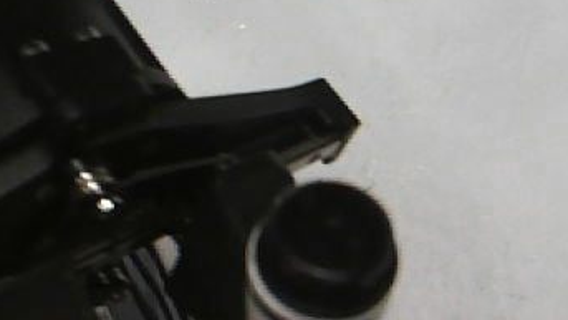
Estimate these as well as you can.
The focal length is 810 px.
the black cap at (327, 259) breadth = 0.014 metres.
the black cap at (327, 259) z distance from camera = 0.082 metres.
